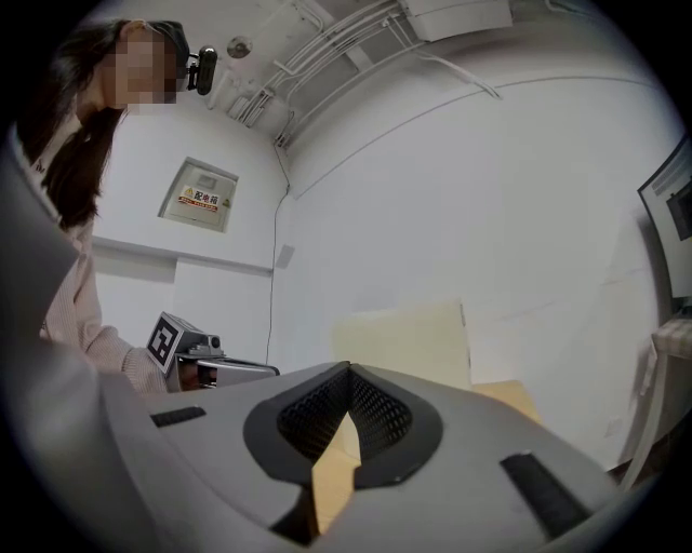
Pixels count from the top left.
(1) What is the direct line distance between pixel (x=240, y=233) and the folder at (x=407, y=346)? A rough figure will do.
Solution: I get 119 cm.
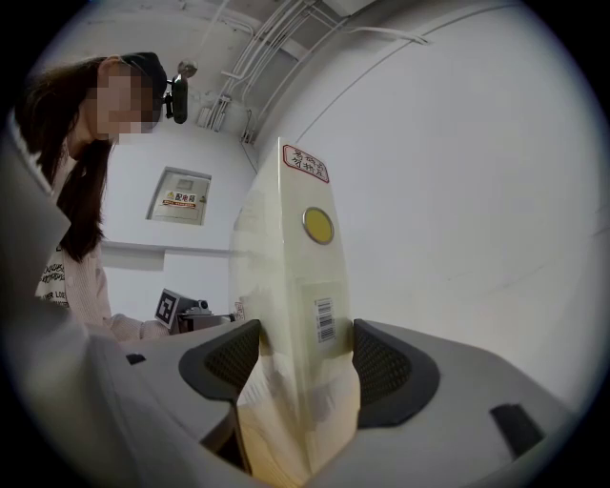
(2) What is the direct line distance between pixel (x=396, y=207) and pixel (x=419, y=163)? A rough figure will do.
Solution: I get 17 cm.
